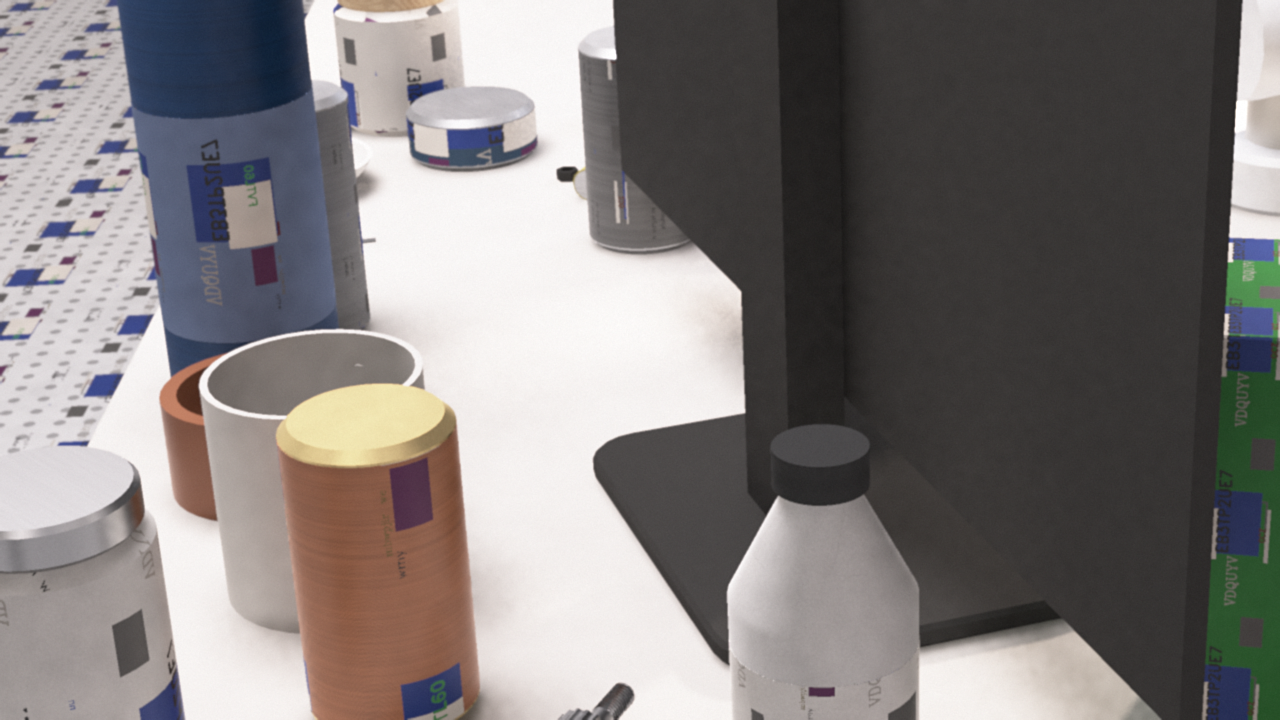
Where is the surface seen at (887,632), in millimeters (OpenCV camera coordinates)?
(75, 82, 688)

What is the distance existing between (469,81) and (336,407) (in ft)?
2.81

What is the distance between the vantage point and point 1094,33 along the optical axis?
2.233 feet

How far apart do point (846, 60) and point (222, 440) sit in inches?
11.44

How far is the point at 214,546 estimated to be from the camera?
1.01 metres

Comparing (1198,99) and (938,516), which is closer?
(1198,99)

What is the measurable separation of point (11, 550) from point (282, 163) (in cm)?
42.6

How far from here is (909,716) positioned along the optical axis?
27.92 inches

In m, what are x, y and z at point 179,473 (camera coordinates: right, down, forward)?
(-0.210, 0.052, 1.037)

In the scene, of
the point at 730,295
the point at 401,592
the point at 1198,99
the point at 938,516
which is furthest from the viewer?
the point at 730,295

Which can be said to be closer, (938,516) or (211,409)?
(211,409)

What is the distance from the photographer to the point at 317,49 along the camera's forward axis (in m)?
1.77

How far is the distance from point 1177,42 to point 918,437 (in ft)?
0.88

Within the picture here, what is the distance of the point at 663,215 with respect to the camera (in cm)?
130.9

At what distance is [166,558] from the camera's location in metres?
1.00

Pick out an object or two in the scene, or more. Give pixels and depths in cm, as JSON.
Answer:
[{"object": "bottle", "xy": [823, 594], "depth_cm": 68.4}, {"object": "bolt", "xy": [606, 706], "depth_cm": 84.1}]

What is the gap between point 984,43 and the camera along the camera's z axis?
757 millimetres

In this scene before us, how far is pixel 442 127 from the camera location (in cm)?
146.2
